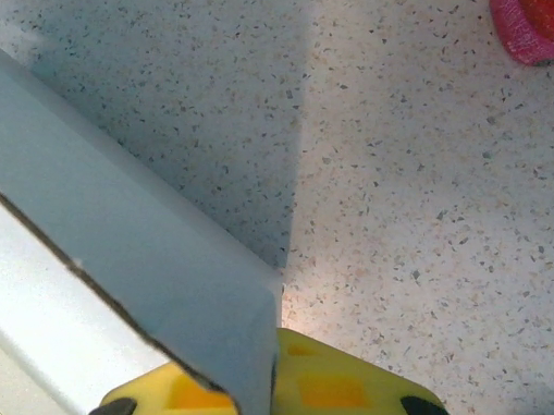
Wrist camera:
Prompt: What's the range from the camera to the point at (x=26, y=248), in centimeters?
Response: That's 24.0cm.

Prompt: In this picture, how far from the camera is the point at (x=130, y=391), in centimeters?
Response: About 6.6cm.

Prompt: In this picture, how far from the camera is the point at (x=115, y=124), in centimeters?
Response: Approximately 23.6cm.

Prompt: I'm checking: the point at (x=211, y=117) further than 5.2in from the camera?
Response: yes

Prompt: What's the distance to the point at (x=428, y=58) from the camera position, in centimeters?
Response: 21.5cm.

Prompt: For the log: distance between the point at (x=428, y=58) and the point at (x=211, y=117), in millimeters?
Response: It comes to 116mm.

